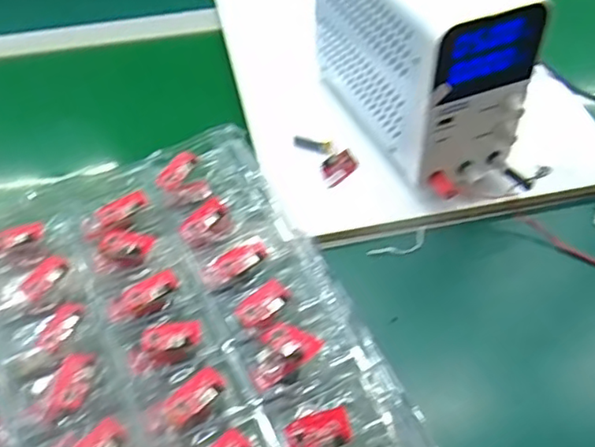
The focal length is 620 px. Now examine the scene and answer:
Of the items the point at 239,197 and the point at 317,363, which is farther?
the point at 239,197

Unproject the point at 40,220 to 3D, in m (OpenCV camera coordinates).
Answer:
(-0.195, -0.002, 0.477)

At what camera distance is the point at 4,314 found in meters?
0.42

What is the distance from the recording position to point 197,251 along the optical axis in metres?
0.44

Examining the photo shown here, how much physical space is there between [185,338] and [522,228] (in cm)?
27.3

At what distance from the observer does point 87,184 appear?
1.662 ft

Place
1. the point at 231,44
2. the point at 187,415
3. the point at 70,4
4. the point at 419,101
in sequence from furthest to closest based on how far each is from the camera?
the point at 70,4 → the point at 231,44 → the point at 419,101 → the point at 187,415

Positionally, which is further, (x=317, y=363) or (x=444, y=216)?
(x=444, y=216)

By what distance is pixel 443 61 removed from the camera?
40.7 cm

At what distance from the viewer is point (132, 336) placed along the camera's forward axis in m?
0.40

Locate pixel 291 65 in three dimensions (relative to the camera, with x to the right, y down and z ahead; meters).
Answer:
(-0.006, -0.155, 0.624)

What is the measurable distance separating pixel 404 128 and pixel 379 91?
1.55 inches

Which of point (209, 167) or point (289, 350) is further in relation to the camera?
point (209, 167)

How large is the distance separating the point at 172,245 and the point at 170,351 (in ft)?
0.29

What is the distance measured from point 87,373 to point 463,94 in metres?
0.31

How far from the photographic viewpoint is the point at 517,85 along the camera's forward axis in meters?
0.45

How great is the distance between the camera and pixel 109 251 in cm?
45.1

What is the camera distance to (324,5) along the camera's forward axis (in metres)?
0.54

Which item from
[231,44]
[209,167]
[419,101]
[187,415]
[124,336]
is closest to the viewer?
[187,415]

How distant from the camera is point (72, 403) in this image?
1.219ft

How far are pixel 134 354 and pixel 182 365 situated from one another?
33 mm

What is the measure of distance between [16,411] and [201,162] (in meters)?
0.22

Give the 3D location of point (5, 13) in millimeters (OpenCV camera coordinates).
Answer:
(-389, -280, 851)
